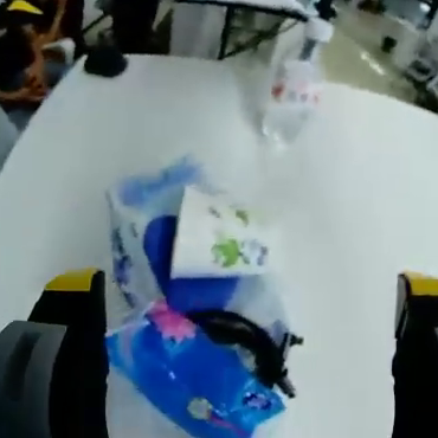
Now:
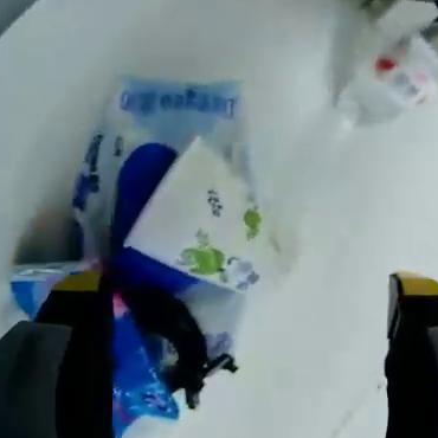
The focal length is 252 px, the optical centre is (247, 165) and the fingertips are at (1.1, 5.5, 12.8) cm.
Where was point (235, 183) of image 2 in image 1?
[219, 197]
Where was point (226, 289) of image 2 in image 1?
[256, 275]
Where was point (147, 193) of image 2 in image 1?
[170, 242]
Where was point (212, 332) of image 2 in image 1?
[268, 323]
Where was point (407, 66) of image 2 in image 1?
[291, 83]
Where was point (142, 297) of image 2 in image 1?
[202, 315]
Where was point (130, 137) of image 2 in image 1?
[139, 220]
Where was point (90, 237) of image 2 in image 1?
[143, 297]
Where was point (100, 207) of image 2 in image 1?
[140, 275]
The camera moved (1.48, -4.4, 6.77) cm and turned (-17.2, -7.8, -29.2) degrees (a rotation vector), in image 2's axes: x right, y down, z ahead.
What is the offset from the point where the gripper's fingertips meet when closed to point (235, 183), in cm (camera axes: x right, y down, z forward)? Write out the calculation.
Same point in image 1: (219, 197)
Lens distortion: small
Without the rotation = (219, 197) rotated by (17.2, 7.8, 29.2) degrees = (259, 115)
Shift in y = 115 - 183 = -68 px
Pixels from centre = 115 - 165 = -50 px
Depth = (focal length * move down - pixels from centre * move ahead) / shift = (252 * (-4.4) - (-50) * 6.77) / (-68) = (-1108.8 - (-338.5)) / (-68) = -770.3 / (-68) = 11.3 cm
Right of the camera = (x - centre x) * depth / focal length = (235 - 247) * 11.3 / 252 = -0.5 cm
Down from the camera = (y - centre y) * depth / focal length = (183 - 165) * 11.3 / 252 = 0.8 cm
From the fingertips = (right, down, depth) - fingertips = (-0.5, 0.8, 11.3) - (1.1, 5.5, 12.8) = (-1.6, -4.7, -1.5) cm
Would closing now pinch that exact spot? no
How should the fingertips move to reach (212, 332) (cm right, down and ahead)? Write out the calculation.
Same point in image 1: (268, 323)
Lens distortion: noticeable, but triangulation still works here
Without the rotation = (268, 323) rotated by (17.2, 7.8, 29.2) degrees = (244, 234)
Shift in y = 234 - 332 = -98 px
Pixels from centre = 234 - 165 = 69 px
Depth = (focal length * move down - pixels from centre * move ahead) / shift = (252 * (-4.4) - 69 * 6.77) / (-98) = (-1108.8 - 467.13) / (-98) = -1575.93 / (-98) = 16.1 cm
Right of the camera: about -2.7 cm
Down from the camera: about 12.7 cm
From the fingertips = (right, down, depth) - fingertips = (-2.7, 12.7, 16.1) - (1.1, 5.5, 12.8) = (-3.8, 7.2, 3.3) cm
Would closing now pinch that exact spot? no
